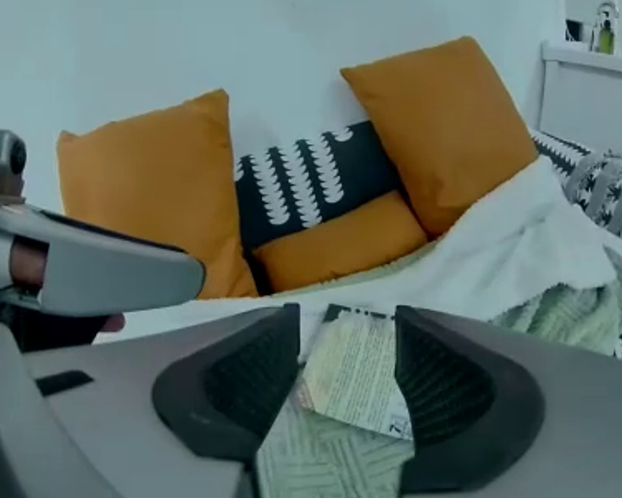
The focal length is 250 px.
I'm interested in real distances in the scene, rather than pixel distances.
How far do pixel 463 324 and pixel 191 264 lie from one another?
126mm

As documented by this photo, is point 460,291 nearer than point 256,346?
No

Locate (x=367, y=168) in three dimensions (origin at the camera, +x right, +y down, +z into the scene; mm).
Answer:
(128, -182, 542)

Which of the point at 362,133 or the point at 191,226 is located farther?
the point at 362,133

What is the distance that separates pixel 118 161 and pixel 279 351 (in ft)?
1.378

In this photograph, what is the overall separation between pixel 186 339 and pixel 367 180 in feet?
1.737

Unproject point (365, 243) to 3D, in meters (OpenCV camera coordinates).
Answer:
(0.108, -0.010, 0.497)

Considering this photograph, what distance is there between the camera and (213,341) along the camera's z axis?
86 millimetres

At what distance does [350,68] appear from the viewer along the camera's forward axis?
0.446m

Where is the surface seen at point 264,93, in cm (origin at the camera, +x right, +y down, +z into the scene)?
(-10.9, -32.4, 46.9)

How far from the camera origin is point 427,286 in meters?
0.414

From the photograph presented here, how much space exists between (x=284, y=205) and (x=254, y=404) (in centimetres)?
48.2

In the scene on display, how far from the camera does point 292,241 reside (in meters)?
0.537

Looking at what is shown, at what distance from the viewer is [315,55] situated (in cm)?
43.8

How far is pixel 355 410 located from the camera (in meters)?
0.354

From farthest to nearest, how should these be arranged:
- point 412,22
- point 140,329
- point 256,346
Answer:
1. point 412,22
2. point 140,329
3. point 256,346

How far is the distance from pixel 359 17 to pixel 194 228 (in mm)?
553

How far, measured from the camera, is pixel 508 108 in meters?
0.410

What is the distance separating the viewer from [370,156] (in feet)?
1.754

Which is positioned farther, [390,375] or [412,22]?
[412,22]

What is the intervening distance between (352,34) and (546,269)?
2.026 feet

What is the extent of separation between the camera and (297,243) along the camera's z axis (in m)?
0.532

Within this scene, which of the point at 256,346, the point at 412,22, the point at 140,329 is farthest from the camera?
the point at 412,22
